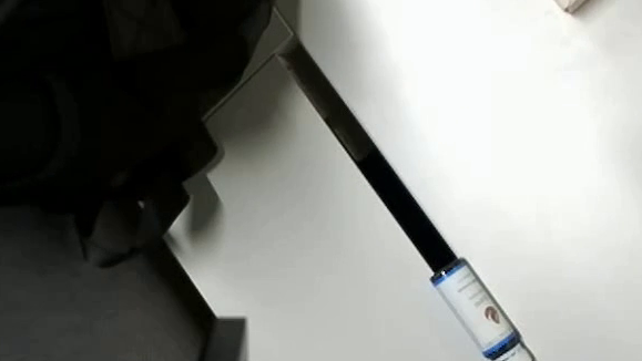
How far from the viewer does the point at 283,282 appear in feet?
1.881

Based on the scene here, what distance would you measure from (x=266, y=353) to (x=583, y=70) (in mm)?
288

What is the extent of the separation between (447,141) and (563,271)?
108 mm

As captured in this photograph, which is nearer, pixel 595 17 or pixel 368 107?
pixel 595 17

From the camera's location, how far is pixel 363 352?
55.2cm

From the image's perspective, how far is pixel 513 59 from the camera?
49.7 centimetres

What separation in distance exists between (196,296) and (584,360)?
285 millimetres

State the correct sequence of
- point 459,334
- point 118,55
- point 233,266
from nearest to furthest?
point 118,55, point 459,334, point 233,266

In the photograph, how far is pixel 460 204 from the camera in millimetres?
517

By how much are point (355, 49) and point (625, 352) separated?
0.254 m

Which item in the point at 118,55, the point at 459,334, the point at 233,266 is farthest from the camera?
the point at 233,266

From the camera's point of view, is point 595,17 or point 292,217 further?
point 292,217

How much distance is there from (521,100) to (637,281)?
0.128 m

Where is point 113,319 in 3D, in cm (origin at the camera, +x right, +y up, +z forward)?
(-14.3, -9.7, 55.5)

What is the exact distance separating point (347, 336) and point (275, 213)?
100 millimetres

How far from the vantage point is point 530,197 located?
499 millimetres

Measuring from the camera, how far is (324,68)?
0.548 meters

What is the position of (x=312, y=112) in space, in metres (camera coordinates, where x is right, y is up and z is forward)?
(-0.006, 0.045, 0.555)

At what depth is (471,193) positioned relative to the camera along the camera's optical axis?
51.3cm

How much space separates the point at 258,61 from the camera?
567mm

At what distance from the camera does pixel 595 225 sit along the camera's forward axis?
48.4 centimetres

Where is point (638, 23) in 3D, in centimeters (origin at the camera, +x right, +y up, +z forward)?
(17.8, 8.7, 46.9)

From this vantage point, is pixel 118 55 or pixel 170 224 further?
pixel 170 224
